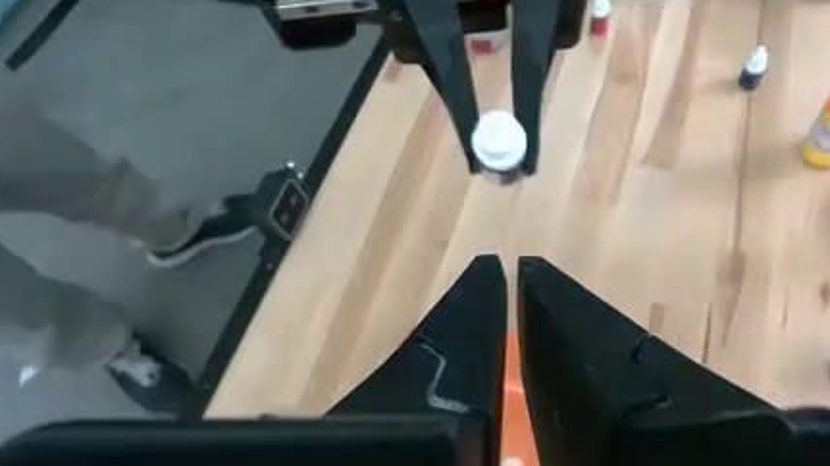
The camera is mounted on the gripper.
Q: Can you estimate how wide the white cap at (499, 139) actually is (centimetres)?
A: 1.8 cm.
